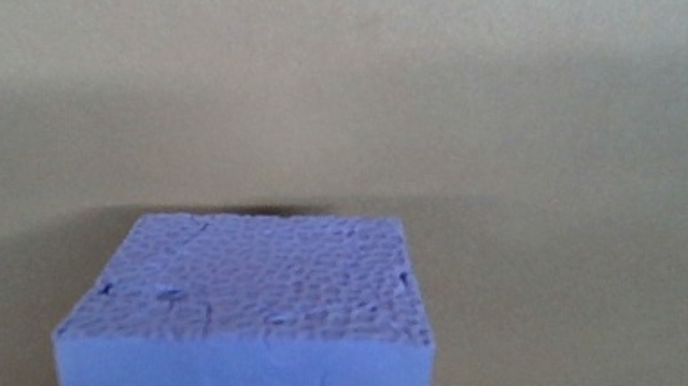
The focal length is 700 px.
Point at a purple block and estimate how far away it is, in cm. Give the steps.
Pixel: (230, 332)
Edge pixels: (54, 341), (430, 336)
Apparent span = sqrt((430 - 54)^2 + (341 - 336)^2) = 376 px
Real span: about 6.1 cm
Depth = focal length * real span / apparent span = 700 * 6.1 / 376 = 11.4 cm
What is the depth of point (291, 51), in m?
0.191
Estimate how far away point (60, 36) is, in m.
0.185
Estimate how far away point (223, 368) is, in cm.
11.3
